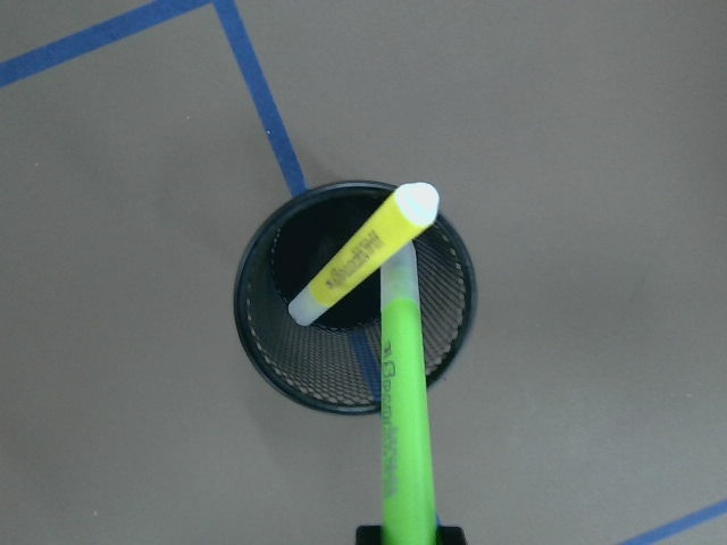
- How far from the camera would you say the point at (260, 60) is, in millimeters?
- 264 mm.
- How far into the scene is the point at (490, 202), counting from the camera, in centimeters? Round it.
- 29 cm.
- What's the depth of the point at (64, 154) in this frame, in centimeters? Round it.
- 26 cm.
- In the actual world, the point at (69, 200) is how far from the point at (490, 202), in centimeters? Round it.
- 22 cm.
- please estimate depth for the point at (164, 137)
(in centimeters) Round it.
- 27 cm.
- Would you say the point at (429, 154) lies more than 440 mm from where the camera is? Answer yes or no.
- No.
